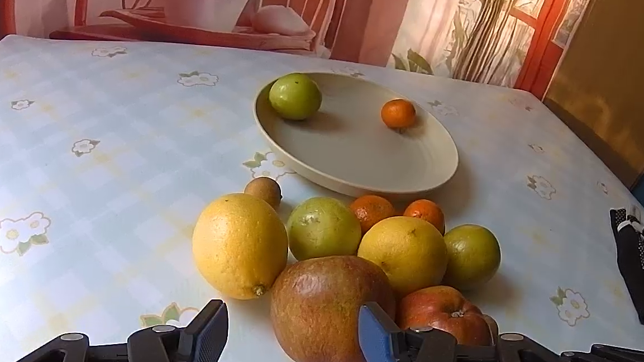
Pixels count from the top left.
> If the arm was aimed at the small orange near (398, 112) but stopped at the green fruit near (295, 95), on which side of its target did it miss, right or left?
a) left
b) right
a) left
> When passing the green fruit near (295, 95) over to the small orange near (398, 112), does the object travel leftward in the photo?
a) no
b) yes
a) no
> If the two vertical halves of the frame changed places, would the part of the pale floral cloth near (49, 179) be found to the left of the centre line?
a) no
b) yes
a) no
